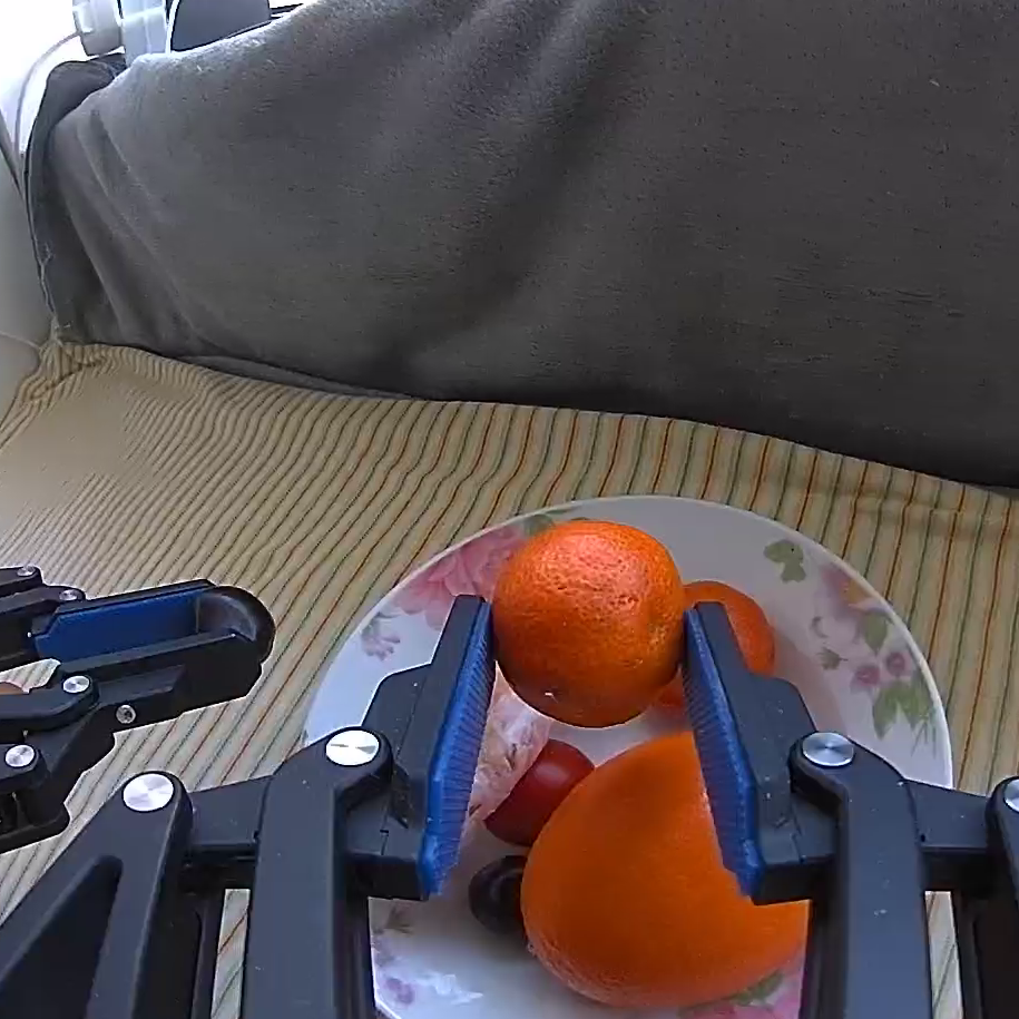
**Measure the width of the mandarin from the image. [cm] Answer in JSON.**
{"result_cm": 3.3}

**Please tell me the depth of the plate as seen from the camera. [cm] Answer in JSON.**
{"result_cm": 16.6}

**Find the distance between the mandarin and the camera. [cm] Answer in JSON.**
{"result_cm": 10.6}

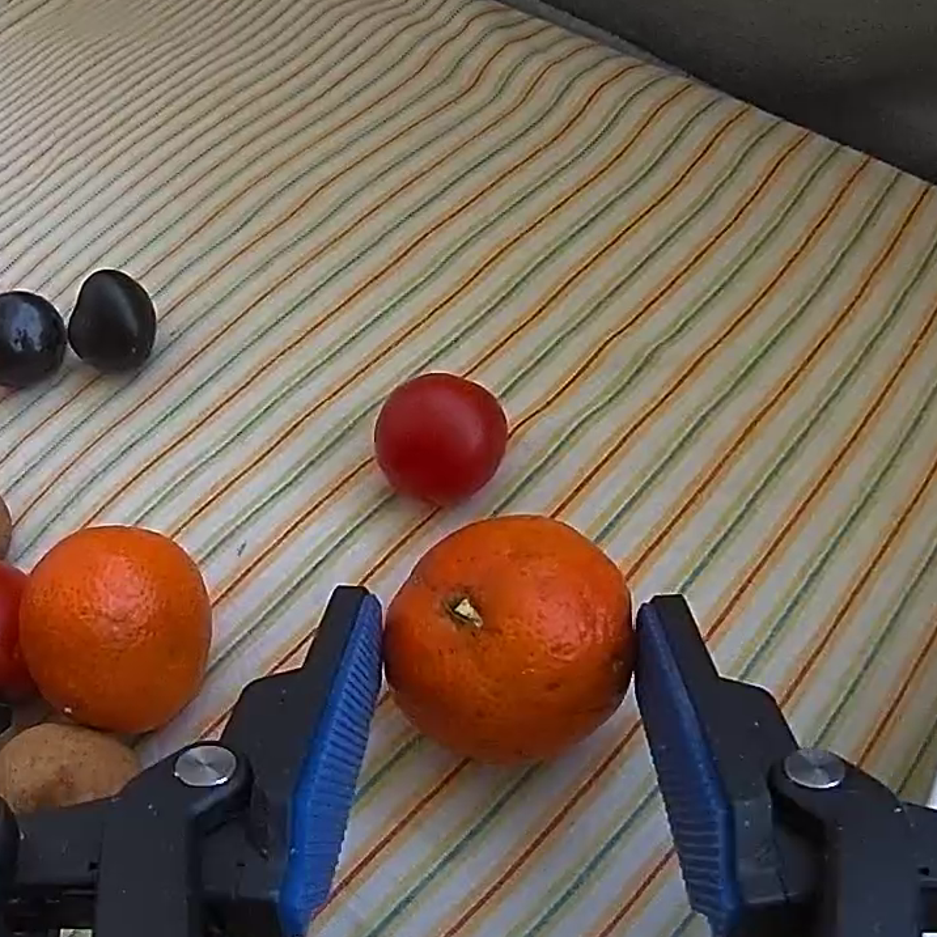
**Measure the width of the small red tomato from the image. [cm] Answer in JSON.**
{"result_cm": 2.5}

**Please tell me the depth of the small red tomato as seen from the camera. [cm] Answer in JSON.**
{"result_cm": 14.7}

